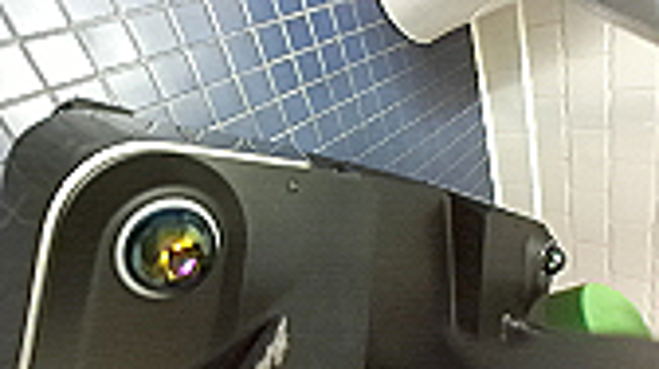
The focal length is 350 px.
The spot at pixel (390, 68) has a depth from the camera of 67.5 centimeters.
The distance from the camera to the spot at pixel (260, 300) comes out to 23.3 centimeters.
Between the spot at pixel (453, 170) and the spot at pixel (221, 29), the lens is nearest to the spot at pixel (221, 29).
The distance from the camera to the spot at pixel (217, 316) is 21.2 centimeters.
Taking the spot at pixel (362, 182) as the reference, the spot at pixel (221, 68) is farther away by 19.3 centimeters.
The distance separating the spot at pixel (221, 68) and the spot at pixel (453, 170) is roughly 58.4 centimeters.
